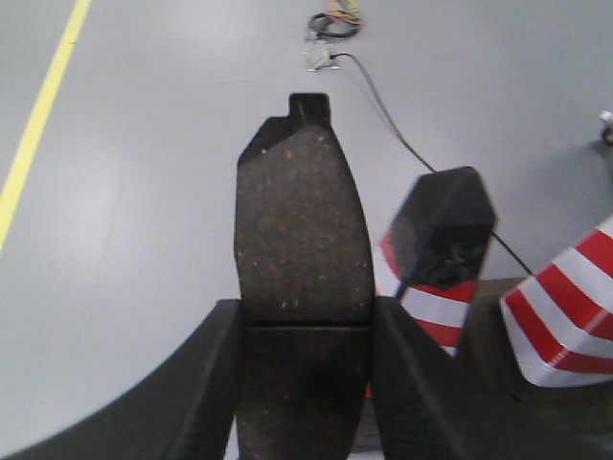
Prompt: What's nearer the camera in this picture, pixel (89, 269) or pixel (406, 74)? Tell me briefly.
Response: It's pixel (89, 269).

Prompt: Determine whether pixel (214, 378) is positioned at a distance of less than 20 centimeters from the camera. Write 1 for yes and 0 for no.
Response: 1

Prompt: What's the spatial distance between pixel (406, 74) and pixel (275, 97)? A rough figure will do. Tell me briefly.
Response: approx 50 centimeters

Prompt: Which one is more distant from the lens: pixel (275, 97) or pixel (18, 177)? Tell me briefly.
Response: Pixel (275, 97) is deeper.

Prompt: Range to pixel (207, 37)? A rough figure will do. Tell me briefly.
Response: Somewhere near 186 centimeters.

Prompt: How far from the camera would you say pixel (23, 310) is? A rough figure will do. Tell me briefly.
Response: It's 119 centimeters away.

